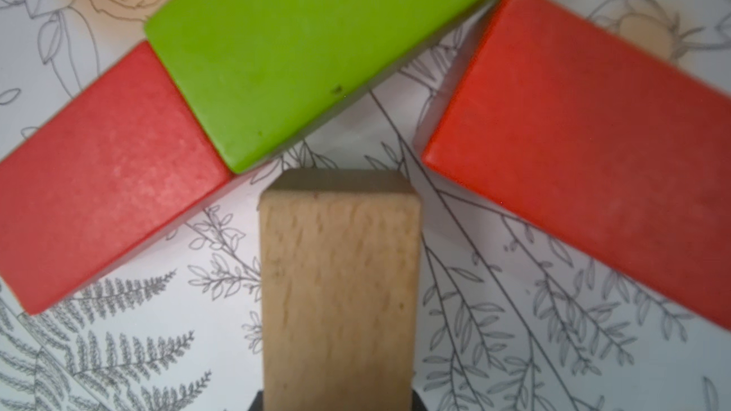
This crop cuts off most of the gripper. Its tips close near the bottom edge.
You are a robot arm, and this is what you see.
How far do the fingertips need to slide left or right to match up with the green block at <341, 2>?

0.001 metres right.

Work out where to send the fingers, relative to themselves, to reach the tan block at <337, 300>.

0.001 metres right / 0.043 metres up / 0.011 metres back.

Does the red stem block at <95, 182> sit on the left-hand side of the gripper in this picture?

Yes.

